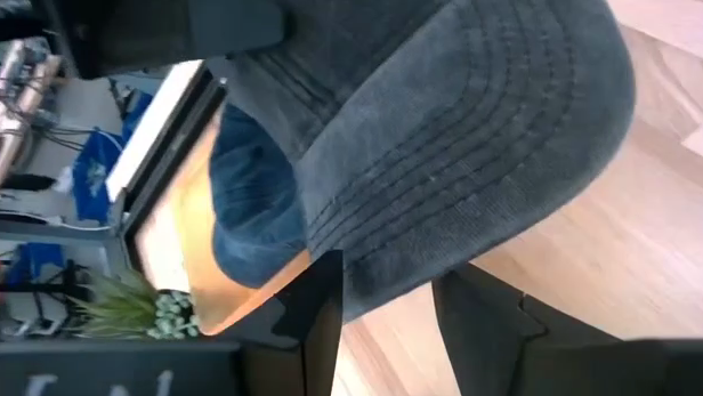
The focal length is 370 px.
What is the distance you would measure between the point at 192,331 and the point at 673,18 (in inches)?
18.39

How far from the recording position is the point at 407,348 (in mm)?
293

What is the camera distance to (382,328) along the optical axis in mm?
309

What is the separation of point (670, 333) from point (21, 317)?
10.465 feet

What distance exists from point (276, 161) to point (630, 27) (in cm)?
28.2

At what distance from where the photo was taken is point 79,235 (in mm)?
2555

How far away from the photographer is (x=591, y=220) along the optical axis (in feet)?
0.780

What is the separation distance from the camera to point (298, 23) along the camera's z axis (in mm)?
130

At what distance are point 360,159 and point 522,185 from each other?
2.03 inches

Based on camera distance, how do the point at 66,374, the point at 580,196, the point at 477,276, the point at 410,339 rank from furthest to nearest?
the point at 410,339 → the point at 580,196 → the point at 477,276 → the point at 66,374

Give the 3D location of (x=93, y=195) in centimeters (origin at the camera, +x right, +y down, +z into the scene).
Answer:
(-178.8, -1.6, 255.4)

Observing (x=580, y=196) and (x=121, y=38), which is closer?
(x=121, y=38)

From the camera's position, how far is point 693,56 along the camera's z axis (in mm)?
225

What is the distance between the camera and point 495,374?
0.221 ft

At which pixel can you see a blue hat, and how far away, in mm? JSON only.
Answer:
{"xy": [256, 201], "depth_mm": 317}

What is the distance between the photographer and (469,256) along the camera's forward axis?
0.305 ft

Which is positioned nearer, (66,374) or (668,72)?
(66,374)

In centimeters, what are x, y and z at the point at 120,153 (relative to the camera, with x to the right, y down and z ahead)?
(-162.2, -31.2, 259.8)
